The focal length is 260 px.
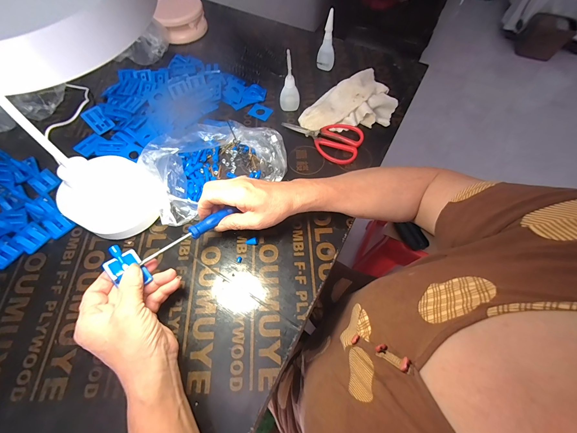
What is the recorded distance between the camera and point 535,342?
0.163 metres

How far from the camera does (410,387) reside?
19.3 cm

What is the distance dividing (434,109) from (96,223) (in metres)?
1.852

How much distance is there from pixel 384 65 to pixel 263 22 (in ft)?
1.049

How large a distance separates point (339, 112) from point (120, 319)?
44.6 cm

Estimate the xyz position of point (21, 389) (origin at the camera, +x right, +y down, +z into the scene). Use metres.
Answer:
(-0.306, 0.198, 0.295)

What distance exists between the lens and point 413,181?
1.203ft

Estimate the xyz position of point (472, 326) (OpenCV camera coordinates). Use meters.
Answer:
(0.137, 0.083, 0.193)

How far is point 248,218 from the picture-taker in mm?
333

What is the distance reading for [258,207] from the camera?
0.323 meters

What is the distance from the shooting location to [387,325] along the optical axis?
256 mm

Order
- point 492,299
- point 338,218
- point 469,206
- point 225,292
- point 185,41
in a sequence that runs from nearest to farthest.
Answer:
point 492,299 → point 469,206 → point 225,292 → point 338,218 → point 185,41

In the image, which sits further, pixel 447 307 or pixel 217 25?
pixel 217 25

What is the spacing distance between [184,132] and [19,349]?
0.373 m

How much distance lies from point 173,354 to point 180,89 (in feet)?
1.544

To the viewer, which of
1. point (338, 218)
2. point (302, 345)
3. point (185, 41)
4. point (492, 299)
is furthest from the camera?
point (185, 41)

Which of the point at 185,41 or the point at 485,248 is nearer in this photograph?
the point at 485,248

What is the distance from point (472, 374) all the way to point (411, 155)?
1.585m

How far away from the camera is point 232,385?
0.297 meters

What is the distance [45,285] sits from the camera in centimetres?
35.1

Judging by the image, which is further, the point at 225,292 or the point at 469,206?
the point at 225,292

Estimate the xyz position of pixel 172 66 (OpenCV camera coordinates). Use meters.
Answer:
(-0.250, -0.325, 0.557)

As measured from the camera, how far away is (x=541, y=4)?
1672 mm
